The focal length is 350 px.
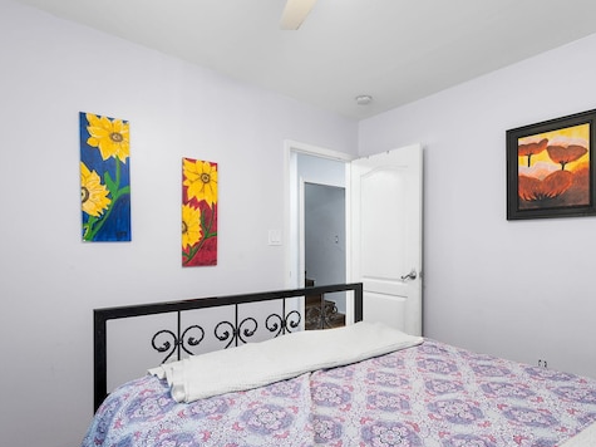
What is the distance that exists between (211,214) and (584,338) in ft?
8.40

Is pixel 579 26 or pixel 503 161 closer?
pixel 579 26

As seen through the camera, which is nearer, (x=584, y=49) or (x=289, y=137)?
(x=584, y=49)

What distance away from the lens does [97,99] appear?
220 cm

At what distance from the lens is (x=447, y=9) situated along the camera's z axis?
1879mm

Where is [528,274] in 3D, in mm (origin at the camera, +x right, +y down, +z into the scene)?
(1577, 347, 2293)

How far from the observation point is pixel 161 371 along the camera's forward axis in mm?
1327

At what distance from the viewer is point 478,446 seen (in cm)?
86

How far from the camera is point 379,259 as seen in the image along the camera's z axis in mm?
3125

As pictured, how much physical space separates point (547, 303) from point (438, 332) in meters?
0.87

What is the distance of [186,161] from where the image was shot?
2.51 m

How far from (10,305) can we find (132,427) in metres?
1.37

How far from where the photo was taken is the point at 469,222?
8.70ft

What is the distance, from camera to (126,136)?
2278 millimetres

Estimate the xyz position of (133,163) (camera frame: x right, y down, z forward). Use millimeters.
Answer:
(-1034, -373, 2306)

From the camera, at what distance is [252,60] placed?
2.50m

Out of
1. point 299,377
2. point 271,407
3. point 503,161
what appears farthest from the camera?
point 503,161

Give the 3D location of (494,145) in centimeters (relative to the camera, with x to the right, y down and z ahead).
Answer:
(145, -57, 252)

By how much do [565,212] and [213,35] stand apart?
2.43 m

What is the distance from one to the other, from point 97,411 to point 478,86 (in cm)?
303

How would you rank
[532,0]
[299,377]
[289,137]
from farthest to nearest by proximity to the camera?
[289,137] > [532,0] > [299,377]

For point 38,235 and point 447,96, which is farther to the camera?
point 447,96

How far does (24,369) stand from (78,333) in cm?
28
